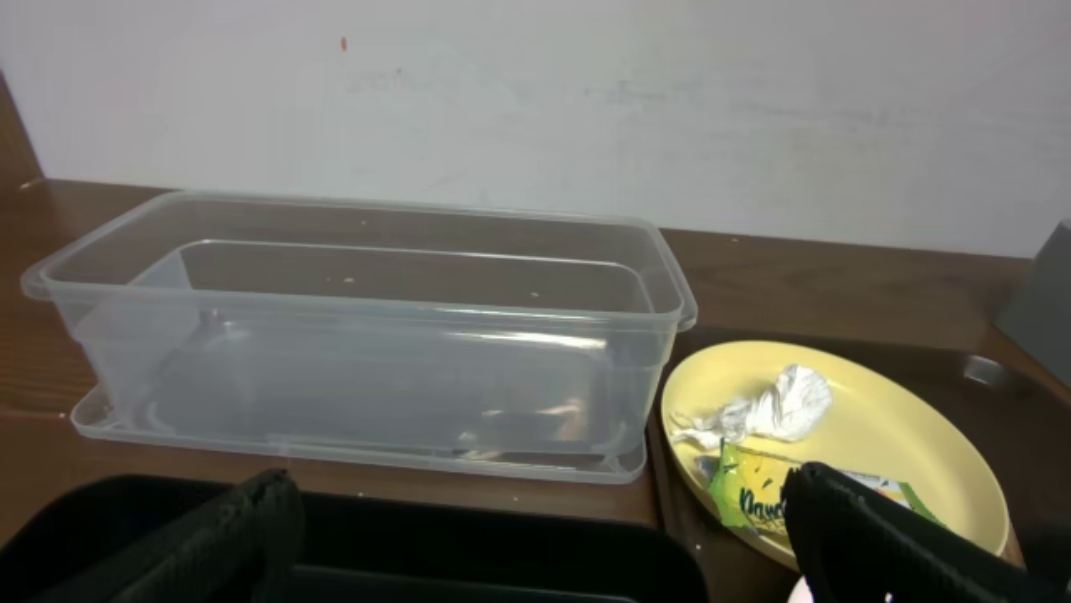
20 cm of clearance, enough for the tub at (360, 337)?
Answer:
yes
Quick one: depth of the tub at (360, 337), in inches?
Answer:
The camera is 10.4 in from the tub at (360, 337).
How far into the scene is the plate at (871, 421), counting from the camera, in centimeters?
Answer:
Somewhere near 35.3 cm.
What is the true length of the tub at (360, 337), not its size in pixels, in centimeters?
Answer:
29.0 cm or so.
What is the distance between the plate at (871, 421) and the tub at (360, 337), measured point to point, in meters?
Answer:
approx 0.322 m
